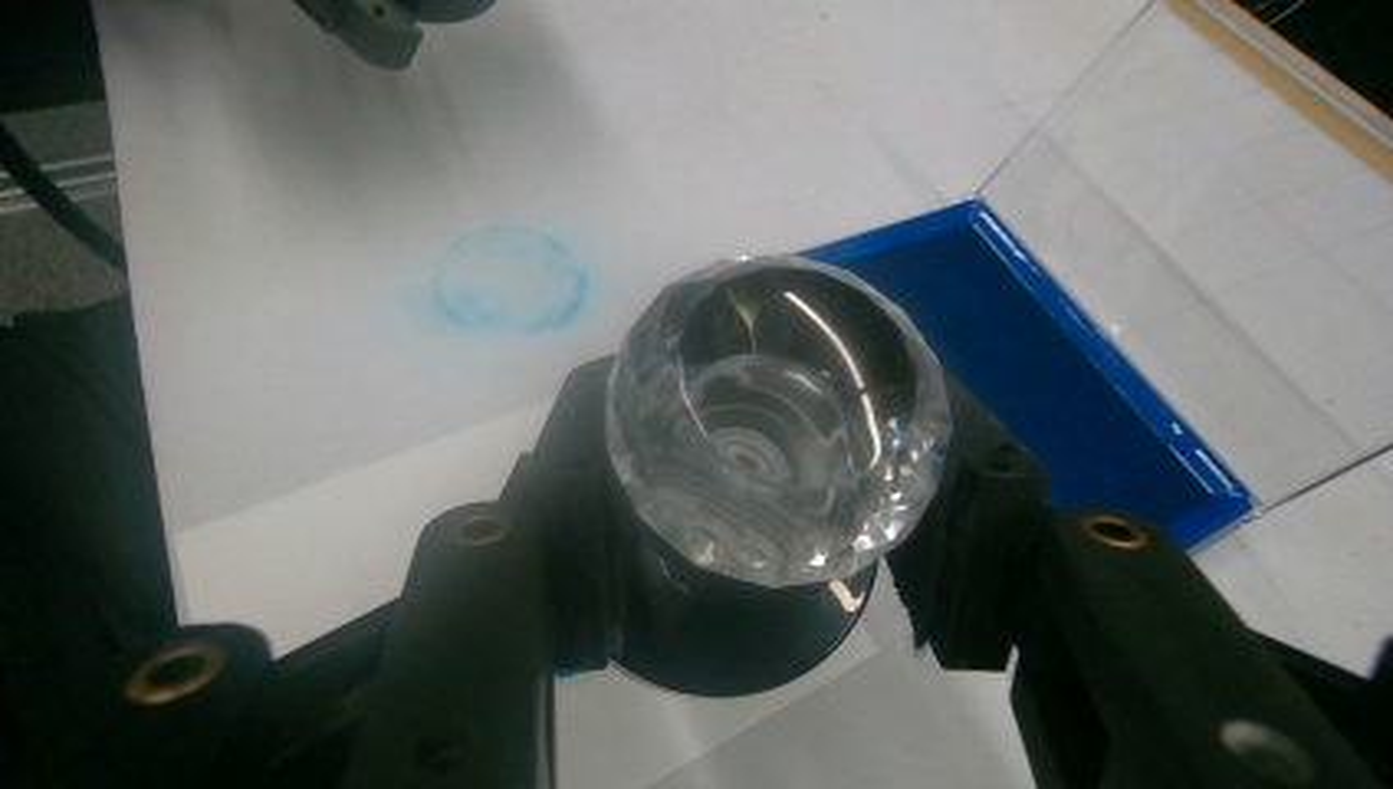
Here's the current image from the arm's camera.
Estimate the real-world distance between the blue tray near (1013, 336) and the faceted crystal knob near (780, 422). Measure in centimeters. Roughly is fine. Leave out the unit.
17
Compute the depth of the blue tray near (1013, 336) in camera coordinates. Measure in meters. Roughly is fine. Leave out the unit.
0.23
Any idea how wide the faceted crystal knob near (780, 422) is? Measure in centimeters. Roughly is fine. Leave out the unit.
4
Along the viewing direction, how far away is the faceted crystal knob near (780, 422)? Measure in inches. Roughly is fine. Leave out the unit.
4
